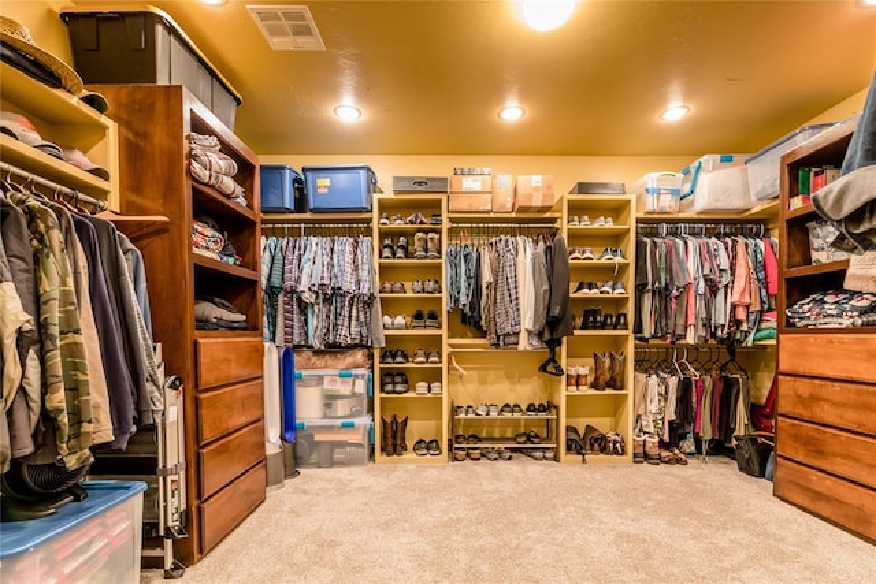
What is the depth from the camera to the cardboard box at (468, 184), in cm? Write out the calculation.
Edge pixels: (450, 184), (492, 184)
Real size across the line of sight ~ 31.5 cm
Apparent size = 492 - 450 = 42 px
Focal length ~ 360 px
Depth = focal length * real size / apparent size = 360 * 31.5 / 42 = 270.0 cm
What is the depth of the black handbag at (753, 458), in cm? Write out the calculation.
Edge pixels: (753, 433), (754, 477)
Real size across the line of sight ~ 29.2 cm
Apparent size = sqrt((754 - 753)**2 + (477 - 433)**2) = 44 px
Depth = focal length * real size / apparent size = 360 * 29.2 / 44 = 238.9 cm
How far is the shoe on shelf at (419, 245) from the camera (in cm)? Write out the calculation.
Edge pixels: (419, 231), (419, 259)
Real size across the line of sight ~ 20.7 cm
Apparent size = 259 - 231 = 28 px
Depth = focal length * real size / apparent size = 360 * 20.7 / 28 = 266.1 cm
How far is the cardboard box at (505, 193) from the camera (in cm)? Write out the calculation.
Edge pixels: (504, 174), (503, 213)
Real size across the line of sight ~ 29.3 cm
Apparent size = sqrt((504 - 503)**2 + (213 - 174)**2) = 39 px
Depth = focal length * real size / apparent size = 360 * 29.3 / 39 = 270.5 cm
